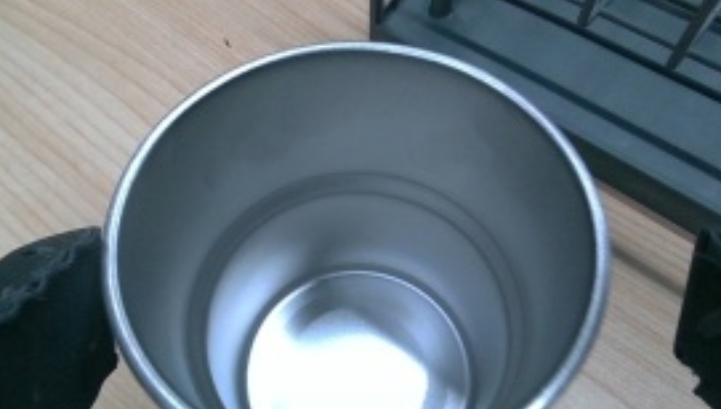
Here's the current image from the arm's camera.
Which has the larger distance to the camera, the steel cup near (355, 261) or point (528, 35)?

point (528, 35)

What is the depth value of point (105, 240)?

79mm

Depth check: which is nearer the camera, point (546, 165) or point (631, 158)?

point (546, 165)

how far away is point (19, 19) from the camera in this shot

245mm

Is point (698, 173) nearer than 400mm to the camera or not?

yes

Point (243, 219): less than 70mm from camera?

no

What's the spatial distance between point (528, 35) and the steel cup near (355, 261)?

108mm

